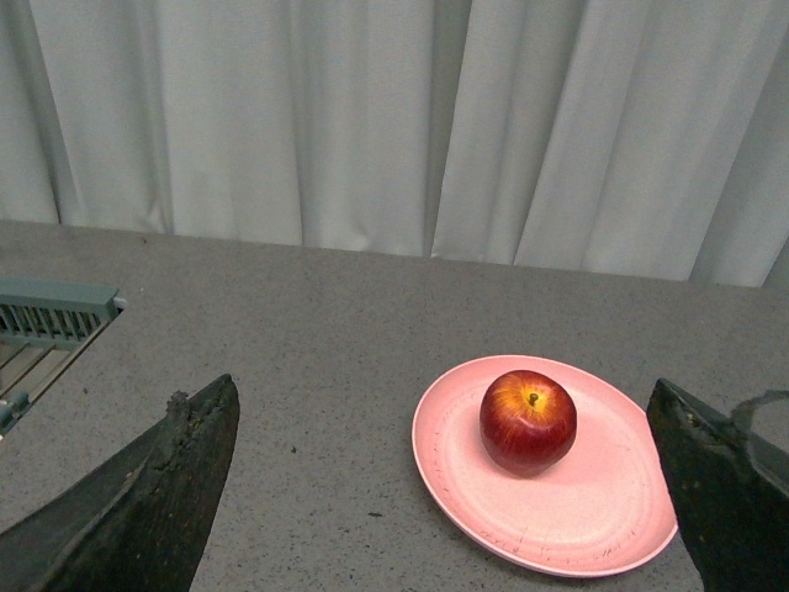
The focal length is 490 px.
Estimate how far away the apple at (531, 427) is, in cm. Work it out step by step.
True size ≈ 7.8 cm
Endpoints: (498, 379), (554, 462)
Apparent size = √((554 - 498)² + (462 - 379)²) = 100 px
Depth = focal length × true size / apparent size = 490 × 7.8 / 100 = 38.2 cm
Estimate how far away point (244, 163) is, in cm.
70.1
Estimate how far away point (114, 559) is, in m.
0.063
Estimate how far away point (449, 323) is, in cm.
60.9
